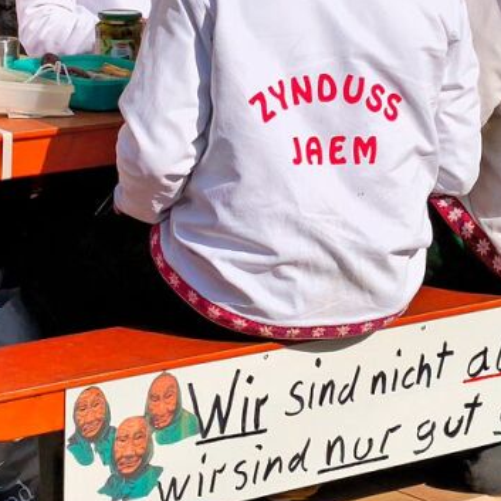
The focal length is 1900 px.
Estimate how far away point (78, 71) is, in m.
3.811
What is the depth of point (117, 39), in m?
4.027
